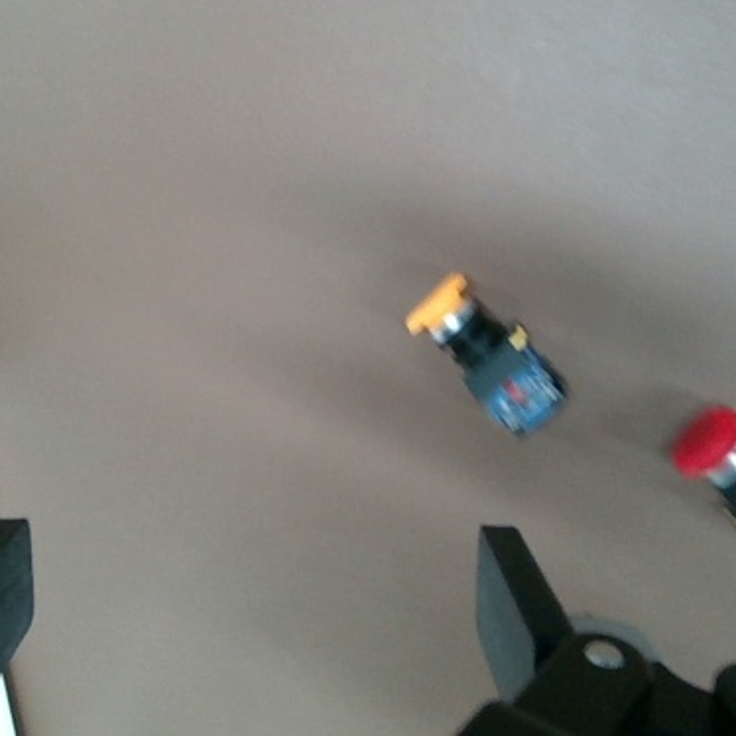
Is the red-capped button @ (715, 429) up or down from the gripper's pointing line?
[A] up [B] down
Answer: B
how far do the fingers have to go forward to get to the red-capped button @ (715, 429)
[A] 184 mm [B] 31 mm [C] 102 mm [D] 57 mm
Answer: A
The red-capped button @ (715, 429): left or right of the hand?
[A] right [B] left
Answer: A
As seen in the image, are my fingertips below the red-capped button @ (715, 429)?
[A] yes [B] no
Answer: A
